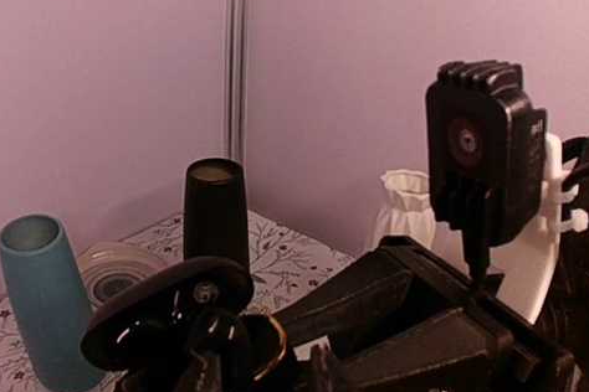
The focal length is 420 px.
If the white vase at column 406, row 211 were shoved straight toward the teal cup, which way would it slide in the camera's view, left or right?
left
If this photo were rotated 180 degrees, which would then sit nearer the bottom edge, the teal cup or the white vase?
the white vase
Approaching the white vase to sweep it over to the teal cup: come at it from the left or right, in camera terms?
right
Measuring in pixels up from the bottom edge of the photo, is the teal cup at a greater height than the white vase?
no
